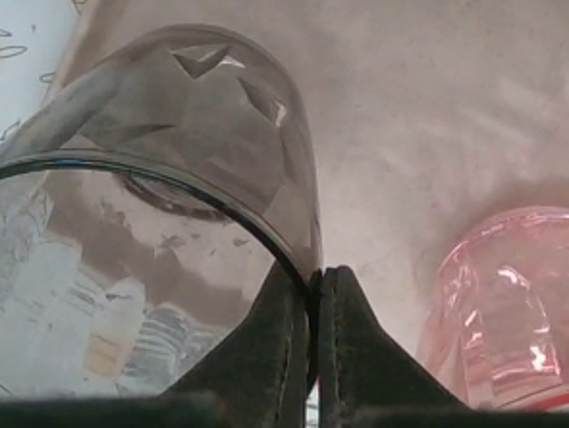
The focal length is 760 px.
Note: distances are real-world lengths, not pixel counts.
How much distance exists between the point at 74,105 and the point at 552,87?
0.397 ft

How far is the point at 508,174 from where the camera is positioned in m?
0.20

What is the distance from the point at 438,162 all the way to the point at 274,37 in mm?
56

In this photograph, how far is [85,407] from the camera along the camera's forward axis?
3.6 centimetres

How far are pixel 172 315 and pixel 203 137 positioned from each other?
0.05m

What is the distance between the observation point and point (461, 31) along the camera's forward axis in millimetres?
189

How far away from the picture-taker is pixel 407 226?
0.22m

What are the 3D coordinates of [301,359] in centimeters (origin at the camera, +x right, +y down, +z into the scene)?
(0.2, 1.8, 9.8)

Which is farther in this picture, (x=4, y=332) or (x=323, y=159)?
(x=323, y=159)

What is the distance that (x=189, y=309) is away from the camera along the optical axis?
0.17 m

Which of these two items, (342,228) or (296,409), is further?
(342,228)

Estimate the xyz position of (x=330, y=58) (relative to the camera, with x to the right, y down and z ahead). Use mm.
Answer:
(12, -41, 197)

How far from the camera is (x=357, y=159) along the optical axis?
0.21 meters

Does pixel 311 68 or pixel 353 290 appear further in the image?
pixel 311 68

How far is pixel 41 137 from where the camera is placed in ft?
0.41

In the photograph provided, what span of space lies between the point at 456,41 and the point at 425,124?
2.4 centimetres

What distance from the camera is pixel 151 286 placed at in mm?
176

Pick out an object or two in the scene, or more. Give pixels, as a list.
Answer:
- pink glass (556, 303)
- smoky grey glass (122, 214)
